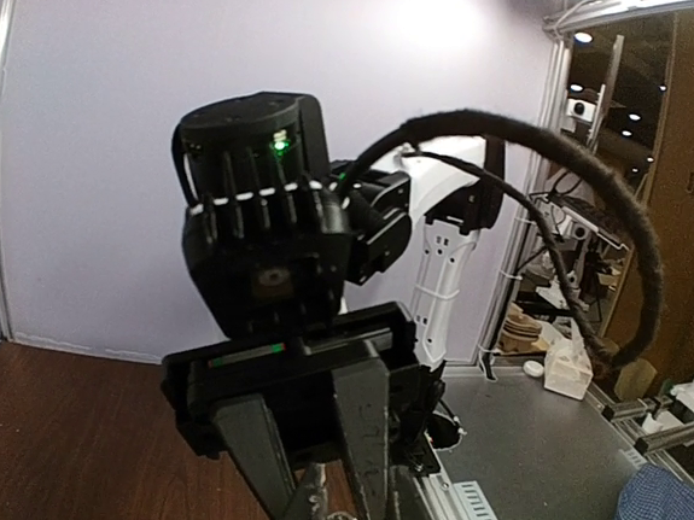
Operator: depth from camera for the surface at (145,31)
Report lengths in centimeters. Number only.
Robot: 53.3
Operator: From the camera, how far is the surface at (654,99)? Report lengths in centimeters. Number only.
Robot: 295.0
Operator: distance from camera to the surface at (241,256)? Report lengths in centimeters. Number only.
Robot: 8.0
